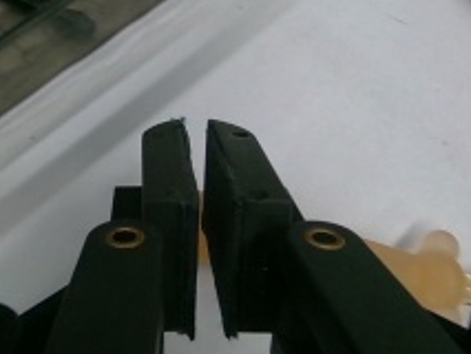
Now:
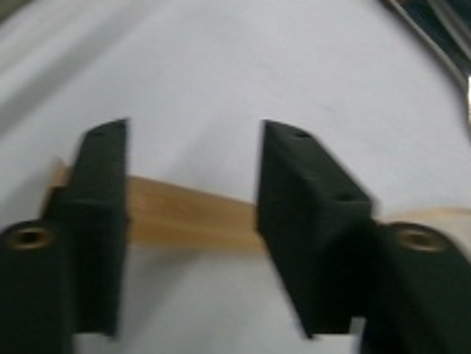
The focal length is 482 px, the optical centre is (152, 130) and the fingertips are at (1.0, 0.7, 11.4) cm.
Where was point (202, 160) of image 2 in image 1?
[306, 188]
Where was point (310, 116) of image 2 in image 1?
[424, 148]
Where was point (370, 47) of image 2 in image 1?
out of view
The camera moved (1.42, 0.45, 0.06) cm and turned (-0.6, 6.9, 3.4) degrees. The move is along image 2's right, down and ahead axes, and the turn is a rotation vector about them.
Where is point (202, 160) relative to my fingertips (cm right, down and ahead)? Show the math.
Same point in image 1: (306, 188)
Lens distortion: small
With the camera's turn undone = (306, 188) rotated by (0.6, -6.9, -3.4) degrees = (247, 174)
Shift in x = 247 - 202 = 45 px
Pixels from centre = 247 - 152 = 95 px
Depth = (focal length * move right - pixels from centre * move ahead) / shift = (482 * 1.42 - 95 * 0.06) / 45 = (684.44 - 5.7) / 45 = 678.74 / 45 = 15.1 cm
Right of the camera = (x - centre x) * depth / focal length = (202 - 152) * 15.1 / 482 = 1.6 cm
Down from the camera = (y - centre y) * depth / focal length = (160 - 130) * 15.1 / 482 = 0.9 cm
From the fingertips = (right, down, depth) - fingertips = (1.6, 0.9, 15.1) - (1.0, 0.7, 11.4) = (0.6, 0.2, 3.7) cm
Between the fingers? no
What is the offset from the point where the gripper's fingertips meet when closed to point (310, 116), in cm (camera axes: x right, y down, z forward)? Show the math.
Same point in image 1: (424, 148)
Lens distortion: small
With the camera's turn undone = (424, 148) rotated by (0.6, -6.9, -3.4) degrees = (352, 128)
Shift in x = 352 - 310 = 42 px
Pixels from centre = 352 - 152 = 200 px
Depth = (focal length * move right - pixels from centre * move ahead) / shift = (482 * 1.42 - 200 * 0.06) / 42 = (684.44 - 12) / 42 = 672.44 / 42 = 16.0 cm
Right of the camera = (x - centre x) * depth / focal length = (310 - 152) * 16.0 / 482 = 5.2 cm
Down from the camera = (y - centre y) * depth / focal length = (116 - 130) * 16.0 / 482 = -0.5 cm
From the fingertips = (right, down, depth) - fingertips = (5.2, -0.5, 16.0) - (1.0, 0.7, 11.4) = (4.2, -1.2, 4.6) cm
Between the fingers? no
